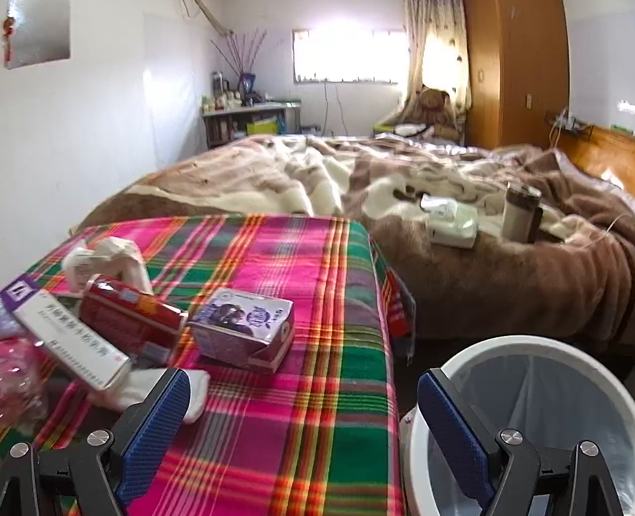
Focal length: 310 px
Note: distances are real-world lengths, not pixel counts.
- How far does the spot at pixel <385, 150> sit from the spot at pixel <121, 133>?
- About 142 cm.
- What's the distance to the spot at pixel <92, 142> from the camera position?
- Around 122 cm.
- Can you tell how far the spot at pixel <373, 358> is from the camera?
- The spot at pixel <373, 358> sits about 24 cm away.
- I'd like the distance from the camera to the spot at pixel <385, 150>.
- It's roughly 134 cm from the lens.
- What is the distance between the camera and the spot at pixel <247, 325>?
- 22 cm, roughly.
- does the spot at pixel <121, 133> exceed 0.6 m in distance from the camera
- Yes.
